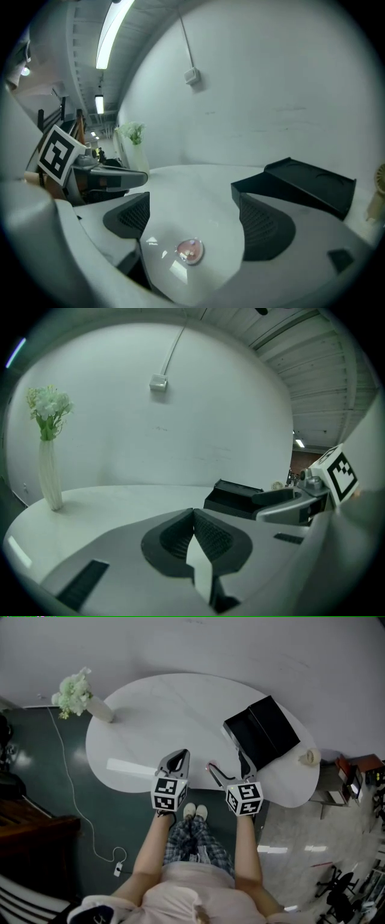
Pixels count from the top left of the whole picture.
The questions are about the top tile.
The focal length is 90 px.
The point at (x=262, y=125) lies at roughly 13.7 inches from the camera.
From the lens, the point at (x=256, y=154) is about 15.6 inches away.
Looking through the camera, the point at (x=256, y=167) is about 15.7 inches away.
